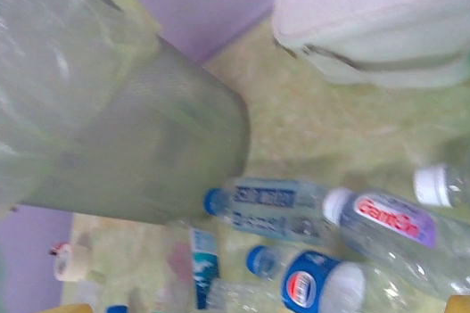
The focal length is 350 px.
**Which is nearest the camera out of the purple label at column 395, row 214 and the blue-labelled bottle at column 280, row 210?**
the purple label

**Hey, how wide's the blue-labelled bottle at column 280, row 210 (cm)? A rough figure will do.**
5 centimeters

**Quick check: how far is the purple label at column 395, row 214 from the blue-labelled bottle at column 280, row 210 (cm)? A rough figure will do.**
10 centimeters

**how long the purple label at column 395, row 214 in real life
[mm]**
61 millimeters

